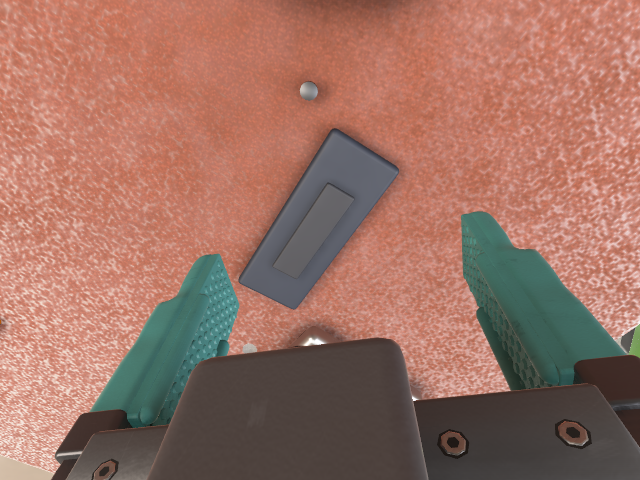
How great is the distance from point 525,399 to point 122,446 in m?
0.074

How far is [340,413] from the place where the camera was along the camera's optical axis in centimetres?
4.5

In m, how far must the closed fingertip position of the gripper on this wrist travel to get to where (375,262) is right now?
0.183

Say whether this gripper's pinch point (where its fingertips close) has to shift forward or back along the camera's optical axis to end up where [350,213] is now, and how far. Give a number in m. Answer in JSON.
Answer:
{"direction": "forward", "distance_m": 0.145}

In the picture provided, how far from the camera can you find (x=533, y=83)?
26.0 cm

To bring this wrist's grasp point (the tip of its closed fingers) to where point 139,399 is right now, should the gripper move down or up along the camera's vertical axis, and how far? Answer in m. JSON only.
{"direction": "down", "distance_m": 0.030}

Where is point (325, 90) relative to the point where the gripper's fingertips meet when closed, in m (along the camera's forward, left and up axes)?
(0.110, 0.005, 0.113)

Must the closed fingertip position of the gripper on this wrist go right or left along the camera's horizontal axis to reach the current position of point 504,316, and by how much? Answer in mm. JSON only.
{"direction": "right", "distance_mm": 43}

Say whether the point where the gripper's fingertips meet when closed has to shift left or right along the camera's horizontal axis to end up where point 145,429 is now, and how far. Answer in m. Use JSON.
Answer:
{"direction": "left", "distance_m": 0.043}

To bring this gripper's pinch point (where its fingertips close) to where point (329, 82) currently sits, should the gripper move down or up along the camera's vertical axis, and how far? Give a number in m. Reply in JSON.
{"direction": "up", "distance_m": 0.117}

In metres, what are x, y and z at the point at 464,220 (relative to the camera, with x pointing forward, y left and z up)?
(0.140, -0.052, 0.007)

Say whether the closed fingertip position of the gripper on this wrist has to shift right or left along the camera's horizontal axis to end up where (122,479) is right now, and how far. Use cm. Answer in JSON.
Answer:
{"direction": "left", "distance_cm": 4.3}

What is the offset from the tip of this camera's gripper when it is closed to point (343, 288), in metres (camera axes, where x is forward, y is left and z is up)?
(0.193, -0.013, -0.035)

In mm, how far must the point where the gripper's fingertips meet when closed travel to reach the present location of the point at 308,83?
150

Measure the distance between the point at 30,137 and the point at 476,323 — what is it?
1.329ft

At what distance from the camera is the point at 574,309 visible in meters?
0.092

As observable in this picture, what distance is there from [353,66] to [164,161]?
0.157 m

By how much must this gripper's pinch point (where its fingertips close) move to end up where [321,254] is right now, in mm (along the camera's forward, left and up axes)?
(164, 7, -3)

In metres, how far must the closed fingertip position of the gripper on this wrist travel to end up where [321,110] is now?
0.154

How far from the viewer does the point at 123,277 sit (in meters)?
0.355
